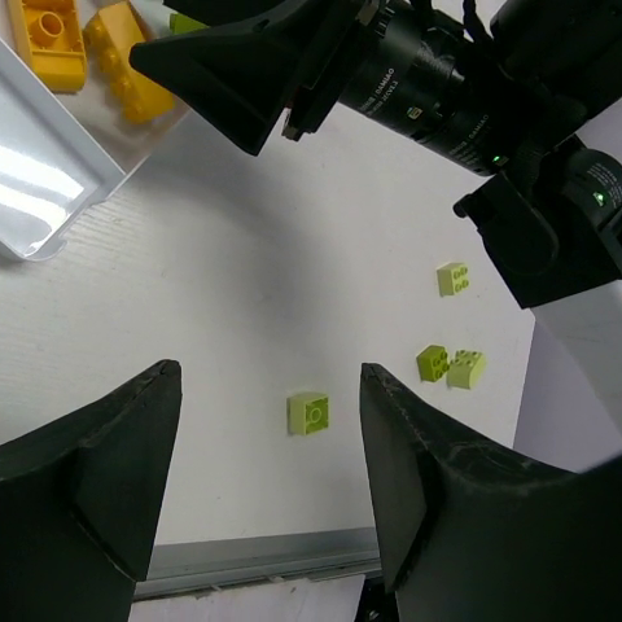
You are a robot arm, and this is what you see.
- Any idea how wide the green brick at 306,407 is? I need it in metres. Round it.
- The green brick at 306,407: about 0.04 m.
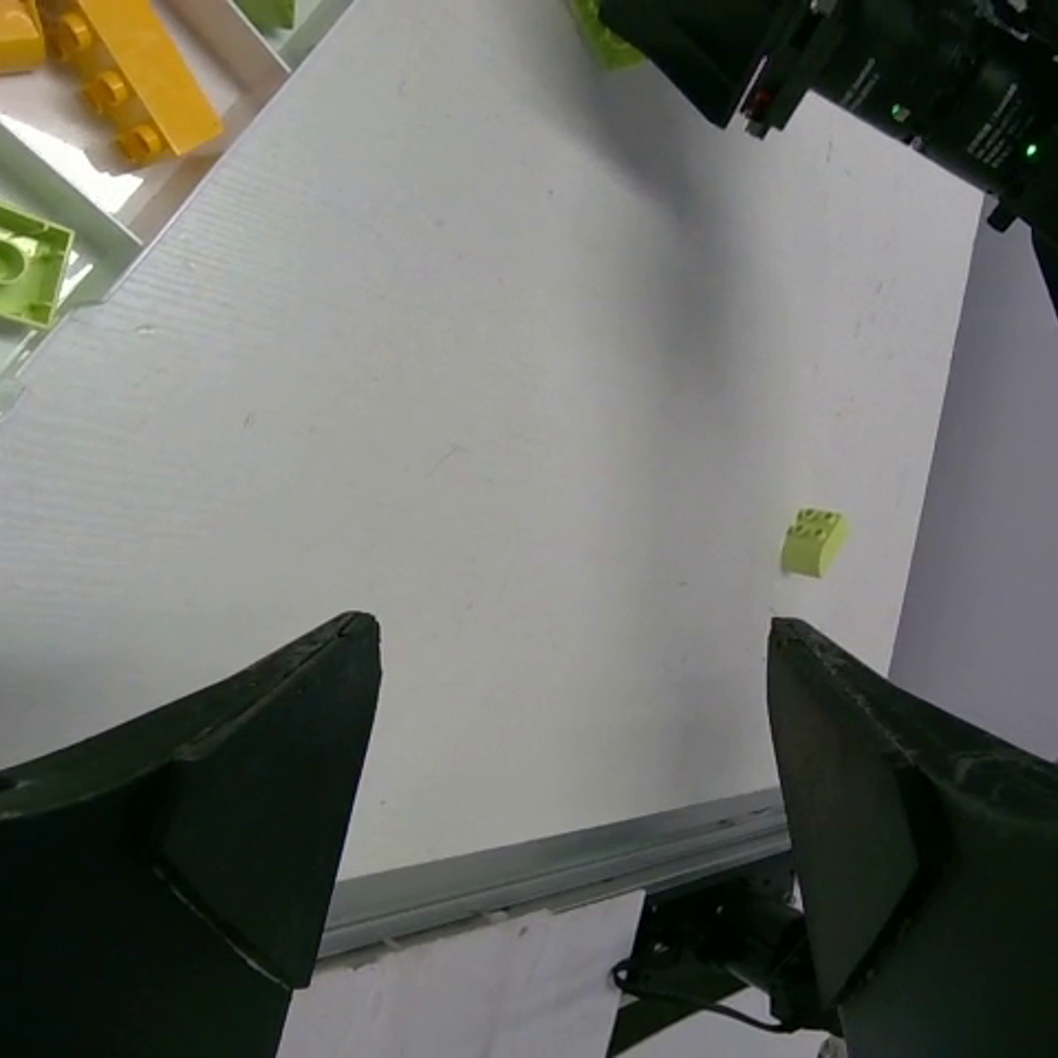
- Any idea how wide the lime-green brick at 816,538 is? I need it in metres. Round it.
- The lime-green brick at 816,538: about 0.04 m.
